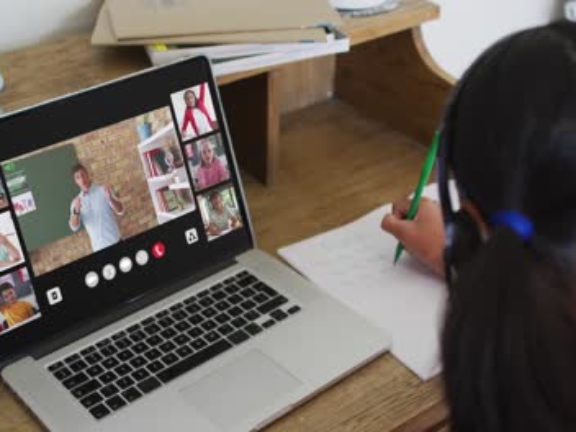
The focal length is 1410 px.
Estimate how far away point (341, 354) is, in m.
1.43
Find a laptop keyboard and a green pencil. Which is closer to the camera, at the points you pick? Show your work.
Laptop keyboard: at (169, 342), depth ≈ 145.0 cm
Green pencil: at (419, 189), depth ≈ 159.7 cm
Compare the depths: 145.0 < 159.7
Answer: laptop keyboard
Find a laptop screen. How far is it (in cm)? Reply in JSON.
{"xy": [92, 203], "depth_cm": 148.6}
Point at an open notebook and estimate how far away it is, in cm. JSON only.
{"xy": [378, 285], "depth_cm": 154.5}
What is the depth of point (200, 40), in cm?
153.6
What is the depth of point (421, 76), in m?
1.84
